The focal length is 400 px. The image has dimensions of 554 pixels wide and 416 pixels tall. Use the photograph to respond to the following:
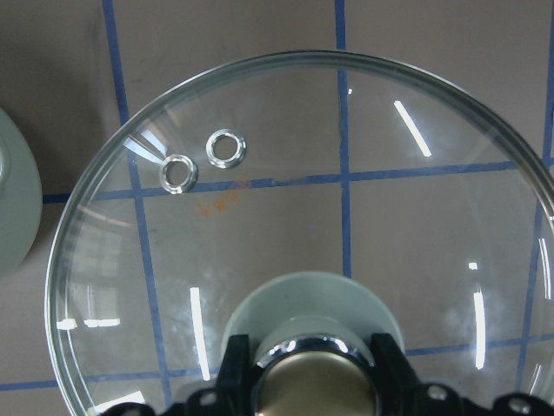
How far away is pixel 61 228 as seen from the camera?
0.658 feet

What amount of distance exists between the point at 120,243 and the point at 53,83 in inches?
7.21

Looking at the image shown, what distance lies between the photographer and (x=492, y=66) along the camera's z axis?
43.7cm

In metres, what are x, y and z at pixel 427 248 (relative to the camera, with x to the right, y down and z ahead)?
(0.176, 0.047, 0.468)

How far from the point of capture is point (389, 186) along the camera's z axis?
45.7cm

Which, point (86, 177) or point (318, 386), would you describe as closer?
point (318, 386)

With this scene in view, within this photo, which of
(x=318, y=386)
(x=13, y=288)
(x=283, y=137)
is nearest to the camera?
(x=318, y=386)

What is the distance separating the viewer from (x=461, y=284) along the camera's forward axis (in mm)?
473

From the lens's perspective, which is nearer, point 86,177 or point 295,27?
point 86,177

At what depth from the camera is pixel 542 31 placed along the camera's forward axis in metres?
0.429

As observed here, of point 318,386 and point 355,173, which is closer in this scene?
point 318,386

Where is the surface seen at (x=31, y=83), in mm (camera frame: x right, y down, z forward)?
(-257, -131, 423)

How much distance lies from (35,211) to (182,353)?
0.218m

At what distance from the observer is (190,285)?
0.438 m

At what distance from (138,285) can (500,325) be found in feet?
1.386

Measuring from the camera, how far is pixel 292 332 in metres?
0.137

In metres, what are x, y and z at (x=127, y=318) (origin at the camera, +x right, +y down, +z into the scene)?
(-0.165, 0.123, 0.447)

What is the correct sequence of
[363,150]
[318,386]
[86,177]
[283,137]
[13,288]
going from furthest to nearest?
[13,288] > [363,150] > [283,137] > [86,177] > [318,386]

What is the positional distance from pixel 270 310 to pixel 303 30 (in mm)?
350

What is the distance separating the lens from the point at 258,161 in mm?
411

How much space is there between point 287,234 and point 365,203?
0.320ft

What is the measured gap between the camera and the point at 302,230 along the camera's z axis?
1.540 feet
